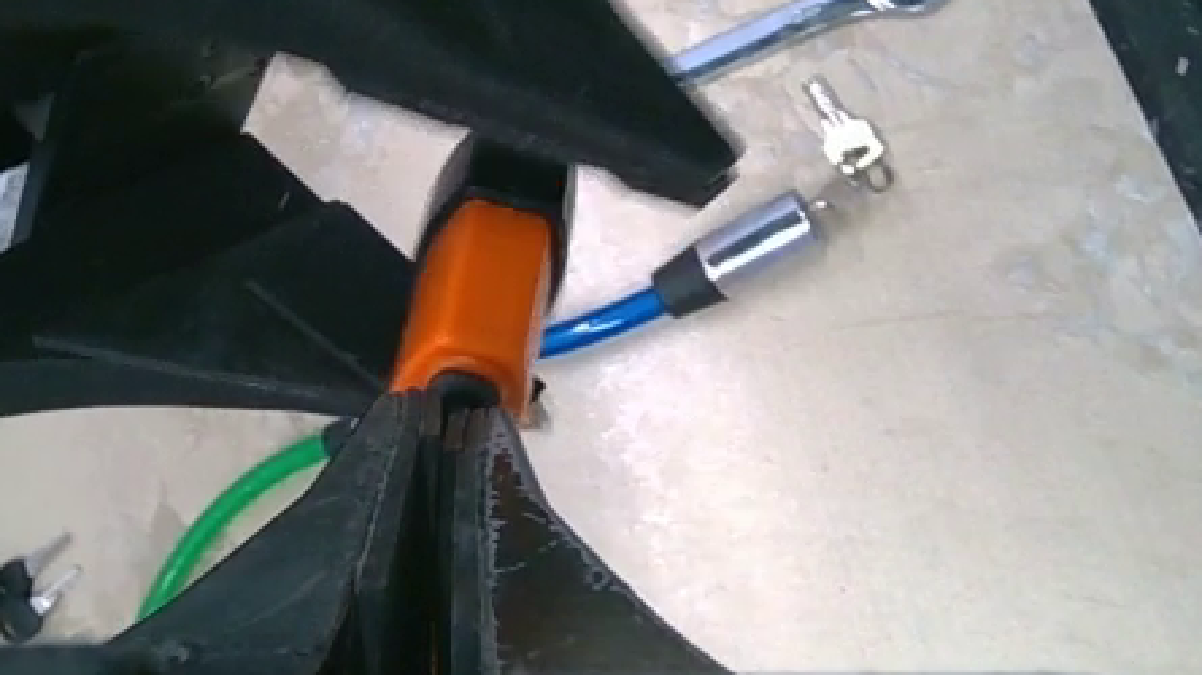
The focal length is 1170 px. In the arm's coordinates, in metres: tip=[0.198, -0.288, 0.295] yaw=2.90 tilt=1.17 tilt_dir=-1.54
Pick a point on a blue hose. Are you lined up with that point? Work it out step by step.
Blue hose: pixel (638, 309)
Spot straight below the gripper: (931, 493)
Error right in the picture: about -0.093 m
Error up in the picture: about 0.068 m
Picture right, in the arm's axes = (cos(yaw), sin(yaw)) = (cos(2.90), sin(2.90)) = (-0.971, 0.239)
Picture up, in the arm's axes = (-sin(yaw), cos(yaw)) = (-0.239, -0.971)
Move = error right * picture right + error up * picture up = -0.093 * (-0.971, 0.239) + 0.068 * (-0.239, -0.971) = (0.074, -0.088) m
Goal = tip + move = (0.198, -0.288) + (0.074, -0.088) = (0.272, -0.376) m
Length of the move = sqrt(0.074^2 + (-0.088)^2) = 0.115 m
Lined up (within 0.02 m)? 0.115 >= 0.02, so no
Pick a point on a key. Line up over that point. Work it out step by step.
Key: pixel (852, 147)
Spot straight below the gripper: (931, 493)
Error right in the picture: about -0.016 m
Error up in the picture: about 0.122 m
Picture right, in the arm's axes = (cos(yaw), sin(yaw)) = (cos(2.90), sin(2.90)) = (-0.971, 0.239)
Picture up, in the arm's axes = (-sin(yaw), cos(yaw)) = (-0.239, -0.971)
Move = error right * picture right + error up * picture up = -0.016 * (-0.971, 0.239) + 0.122 * (-0.239, -0.971) = (-0.014, -0.122) m
Goal = tip + move = (0.198, -0.288) + (-0.014, -0.122) = (0.184, -0.410) m
Length of the move = sqrt((-0.014)^2 + (-0.122)^2) = 0.123 m
Already lined up (within 0.02 m)? 0.123 >= 0.02, so no
